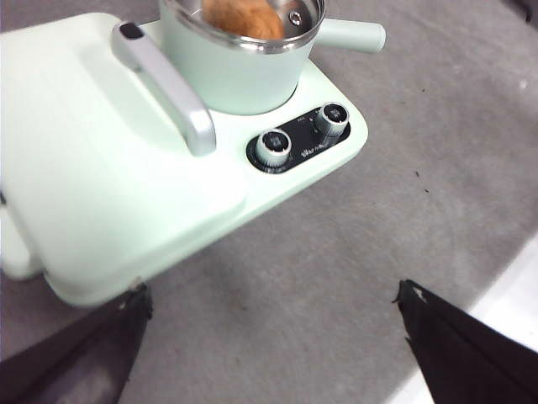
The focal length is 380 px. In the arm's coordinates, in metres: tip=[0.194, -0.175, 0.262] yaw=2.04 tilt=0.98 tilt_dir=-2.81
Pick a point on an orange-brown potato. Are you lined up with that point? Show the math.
Orange-brown potato: at (245, 18)
Going straight down, the gripper lands at: (219, 403)
Error right in the picture ≈ -0.014 m, after correcting for the viewing angle (in raw pixels, the point is right of the landing spot)
Error up in the picture ≈ 0.297 m
Picture right, in the arm's axes = (cos(yaw), sin(yaw)) = (cos(2.04), sin(2.04)) = (-0.452, 0.892)
Picture up, in the arm's axes = (-sin(yaw), cos(yaw)) = (-0.892, -0.452)
Move = error right × picture right + error up × picture up = -0.014 × (-0.452, 0.892) + 0.297 × (-0.892, -0.452) = (-0.259, -0.147) m
New position = tip + move = (0.194, -0.175) + (-0.259, -0.147) = (-0.065, -0.322) m
Distance to move = √((-0.259)² + (-0.147)²) = 0.298 m
Lined up (within 0.02 m)? 0.298 ≥ 0.02, so no
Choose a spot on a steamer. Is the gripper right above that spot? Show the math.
Steamer: at (236, 76)
Going straight down, the gripper lands at: (219, 403)
Error right in the picture ≈ -0.016 m, after correcting for the viewing angle (in raw pixels, the point is right of the landing spot)
Error up in the picture ≈ 0.251 m
Picture right, in the arm's axes = (cos(yaw), sin(yaw)) = (cos(2.04), sin(2.04)) = (-0.452, 0.892)
Picture up, in the arm's axes = (-sin(yaw), cos(yaw)) = (-0.892, -0.452)
Move = error right × picture right + error up × picture up = -0.016 × (-0.452, 0.892) + 0.251 × (-0.892, -0.452) = (-0.217, -0.128) m
New position = tip + move = (0.194, -0.175) + (-0.217, -0.128) = (-0.023, -0.303) m
Distance to move = √((-0.217)² + (-0.128)²) = 0.252 m
Lined up (within 0.02 m)? 0.252 ≥ 0.02, so no
